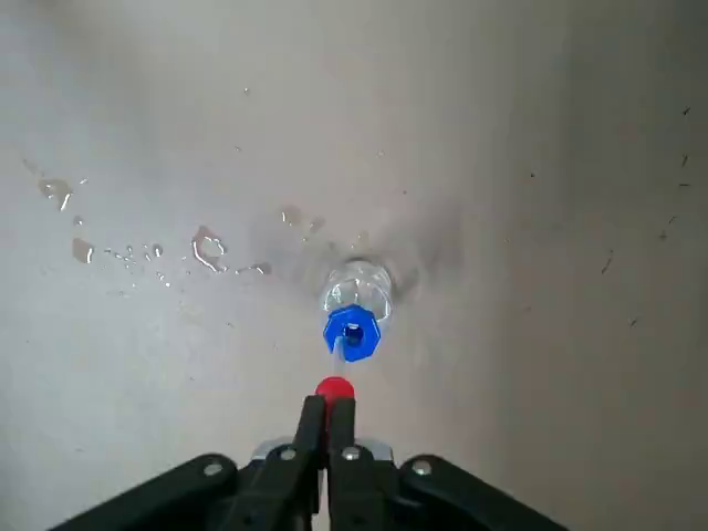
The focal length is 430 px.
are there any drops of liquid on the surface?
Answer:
yes, there are some drops
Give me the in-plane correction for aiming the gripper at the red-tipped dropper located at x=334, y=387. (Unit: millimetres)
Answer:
right: 1 mm and up: 8 mm
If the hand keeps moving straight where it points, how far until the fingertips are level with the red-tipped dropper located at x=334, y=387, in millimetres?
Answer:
approximately 7 mm
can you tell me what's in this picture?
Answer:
a black gripper holds something with a rounded red end near a small clear container with a blue top, on a pale surface with scattered droplets and dark specks.
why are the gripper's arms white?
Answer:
they're not, they're black
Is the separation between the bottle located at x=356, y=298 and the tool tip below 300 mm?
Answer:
yes
